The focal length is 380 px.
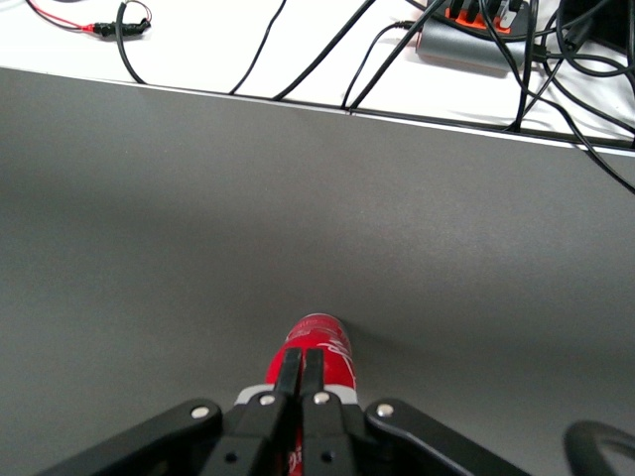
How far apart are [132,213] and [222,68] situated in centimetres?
16.2

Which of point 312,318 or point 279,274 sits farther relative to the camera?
point 279,274

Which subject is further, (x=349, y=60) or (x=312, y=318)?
(x=349, y=60)

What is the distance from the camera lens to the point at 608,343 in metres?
0.327

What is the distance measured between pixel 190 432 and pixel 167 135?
1.017ft

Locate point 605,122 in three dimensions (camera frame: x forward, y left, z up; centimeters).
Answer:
(35.2, -26.4, 10.8)

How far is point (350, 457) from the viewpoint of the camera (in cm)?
7.8

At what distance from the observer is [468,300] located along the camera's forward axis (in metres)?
0.331

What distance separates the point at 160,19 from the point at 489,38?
312 millimetres

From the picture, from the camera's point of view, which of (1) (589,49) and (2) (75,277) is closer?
(2) (75,277)

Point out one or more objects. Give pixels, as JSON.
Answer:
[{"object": "bottle", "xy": [333, 342]}]

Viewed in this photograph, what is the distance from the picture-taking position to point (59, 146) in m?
0.348

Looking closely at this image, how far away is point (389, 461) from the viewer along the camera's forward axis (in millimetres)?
97

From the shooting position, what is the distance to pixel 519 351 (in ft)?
1.069

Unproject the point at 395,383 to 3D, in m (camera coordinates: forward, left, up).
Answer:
(0.322, -0.062, -0.122)

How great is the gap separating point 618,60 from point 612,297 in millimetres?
218

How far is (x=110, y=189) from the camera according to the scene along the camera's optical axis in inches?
13.49

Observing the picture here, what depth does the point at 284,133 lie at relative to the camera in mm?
349
